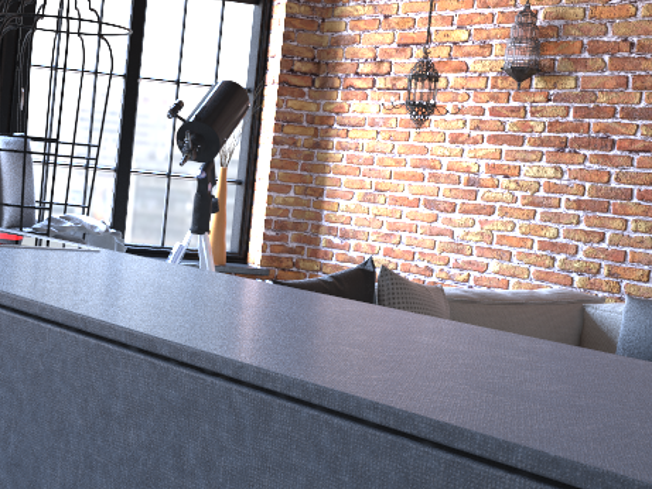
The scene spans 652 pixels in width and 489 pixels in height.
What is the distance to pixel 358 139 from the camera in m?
6.69

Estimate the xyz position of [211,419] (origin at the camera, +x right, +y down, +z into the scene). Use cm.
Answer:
(-11, 17, 122)

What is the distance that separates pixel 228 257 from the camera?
704 centimetres

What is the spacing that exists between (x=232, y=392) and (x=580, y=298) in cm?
422

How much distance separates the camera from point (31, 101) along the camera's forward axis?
1693 inches

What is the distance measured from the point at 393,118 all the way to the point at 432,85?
0.59 metres

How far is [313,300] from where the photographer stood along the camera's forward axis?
1892 millimetres

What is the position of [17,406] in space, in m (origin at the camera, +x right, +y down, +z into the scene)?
(-0.38, 0.20, 1.52)

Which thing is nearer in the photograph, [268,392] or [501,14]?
[268,392]

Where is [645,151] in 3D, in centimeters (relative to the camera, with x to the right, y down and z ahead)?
(131, -39, 540)

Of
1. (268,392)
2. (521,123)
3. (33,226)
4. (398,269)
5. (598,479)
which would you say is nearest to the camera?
(598,479)

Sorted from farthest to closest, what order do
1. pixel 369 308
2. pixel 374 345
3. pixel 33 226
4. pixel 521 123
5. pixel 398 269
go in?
pixel 398 269 > pixel 521 123 > pixel 33 226 > pixel 369 308 > pixel 374 345

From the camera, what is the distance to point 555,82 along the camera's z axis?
5750mm

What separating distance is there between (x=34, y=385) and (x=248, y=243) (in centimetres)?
559

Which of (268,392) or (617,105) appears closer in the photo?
(268,392)

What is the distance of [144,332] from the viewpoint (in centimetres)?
132

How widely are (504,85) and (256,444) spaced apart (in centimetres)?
497

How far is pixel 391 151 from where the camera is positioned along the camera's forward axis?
651 cm

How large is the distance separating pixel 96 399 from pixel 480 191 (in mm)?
4796

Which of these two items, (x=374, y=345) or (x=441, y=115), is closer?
(x=374, y=345)

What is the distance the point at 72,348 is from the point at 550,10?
4.70m

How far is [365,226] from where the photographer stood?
663 centimetres

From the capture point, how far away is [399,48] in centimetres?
649
